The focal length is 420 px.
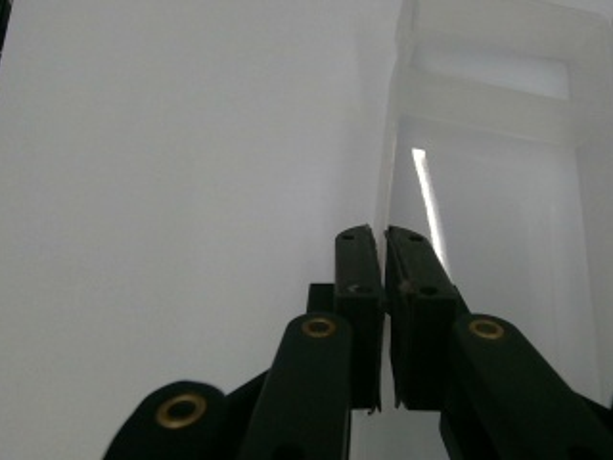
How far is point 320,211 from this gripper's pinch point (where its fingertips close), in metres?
0.031

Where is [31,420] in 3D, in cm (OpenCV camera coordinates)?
(-7.4, 5.1, 11.7)

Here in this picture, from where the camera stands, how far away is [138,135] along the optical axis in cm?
15.3

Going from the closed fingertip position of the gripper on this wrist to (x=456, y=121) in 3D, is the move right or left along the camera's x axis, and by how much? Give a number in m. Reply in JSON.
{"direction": "right", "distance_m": 0.025}

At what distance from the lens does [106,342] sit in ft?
0.408

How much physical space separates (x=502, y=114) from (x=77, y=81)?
0.501 ft

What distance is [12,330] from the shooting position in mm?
127

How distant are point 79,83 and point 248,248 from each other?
9.6 cm

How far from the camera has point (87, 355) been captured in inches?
4.85

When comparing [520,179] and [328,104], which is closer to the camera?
[520,179]

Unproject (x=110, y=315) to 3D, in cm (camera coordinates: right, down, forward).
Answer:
(-5.8, 2.5, 12.7)

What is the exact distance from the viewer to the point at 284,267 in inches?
5.14

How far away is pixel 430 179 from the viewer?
10.4cm

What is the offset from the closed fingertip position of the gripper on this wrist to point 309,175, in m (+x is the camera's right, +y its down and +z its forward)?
(-0.016, -0.025, 0.032)

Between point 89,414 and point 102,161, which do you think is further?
point 102,161

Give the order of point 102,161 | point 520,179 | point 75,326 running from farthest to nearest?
point 102,161 > point 75,326 > point 520,179

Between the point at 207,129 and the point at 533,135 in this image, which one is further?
the point at 207,129

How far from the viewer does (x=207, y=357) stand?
12.1cm

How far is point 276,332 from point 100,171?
8.3 cm

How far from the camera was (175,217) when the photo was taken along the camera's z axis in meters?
0.139

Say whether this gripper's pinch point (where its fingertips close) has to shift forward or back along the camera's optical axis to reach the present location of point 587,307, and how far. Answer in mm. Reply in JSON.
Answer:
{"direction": "back", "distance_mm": 21}

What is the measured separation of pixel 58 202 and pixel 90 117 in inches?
1.36

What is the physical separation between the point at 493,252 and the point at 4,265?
0.147 m

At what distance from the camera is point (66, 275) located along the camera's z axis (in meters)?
0.133

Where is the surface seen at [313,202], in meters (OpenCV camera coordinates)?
(0.003, -0.009, 0.139)

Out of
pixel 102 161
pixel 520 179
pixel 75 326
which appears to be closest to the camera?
pixel 520 179
